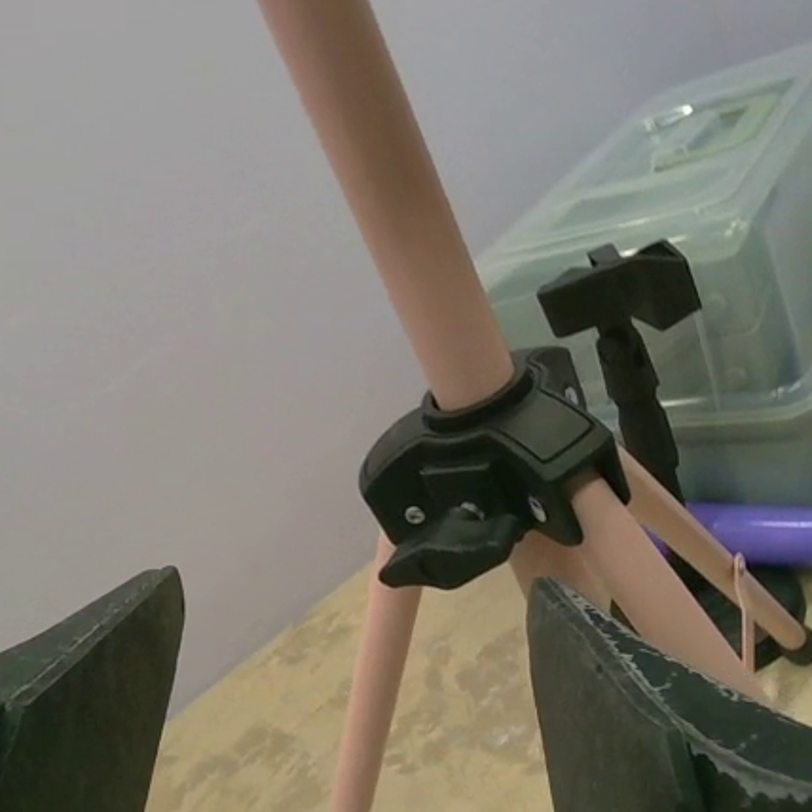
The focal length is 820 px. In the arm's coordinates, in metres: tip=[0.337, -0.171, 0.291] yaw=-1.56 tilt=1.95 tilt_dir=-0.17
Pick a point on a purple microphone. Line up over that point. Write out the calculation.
Purple microphone: at (782, 535)
Spot straight below the gripper: below the image
Gap right in the image ≈ 0.145 m
Gap up in the image ≈ 0.269 m
Image right, in the arm's axes = (cos(yaw), sin(yaw)) = (cos(-1.56), sin(-1.56)) = (0.011, -1.000)
Image up, in the arm's axes = (-sin(yaw), cos(yaw)) = (1.000, 0.011)
Move = gap right × image right + gap up × image up = 0.145 × (0.011, -1.000) + 0.269 × (1.000, 0.011) = (0.271, -0.142) m
New position = tip + move = (0.337, -0.171) + (0.271, -0.142) = (0.608, -0.313) m
Distance to move = √(0.271² + (-0.142)²) = 0.306 m
Lined up already (within 0.02 m)? 0.306 ≥ 0.02, so no
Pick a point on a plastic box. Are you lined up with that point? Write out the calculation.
Plastic box: at (748, 169)
Spot straight below the gripper: below the image
Gap right in the image ≈ 0.209 m
Gap up in the image ≈ 0.361 m
Image right, in the arm's axes = (cos(yaw), sin(yaw)) = (cos(-1.56), sin(-1.56)) = (0.011, -1.000)
Image up, in the arm's axes = (-sin(yaw), cos(yaw)) = (1.000, 0.011)
Move = gap right × image right + gap up × image up = 0.209 × (0.011, -1.000) + 0.361 × (1.000, 0.011) = (0.363, -0.205) m
New position = tip + move = (0.337, -0.171) + (0.363, -0.205) = (0.700, -0.376) m
Distance to move = √(0.363² + (-0.205)²) = 0.417 m
Lined up (within 0.02 m)? 0.417 ≥ 0.02, so no
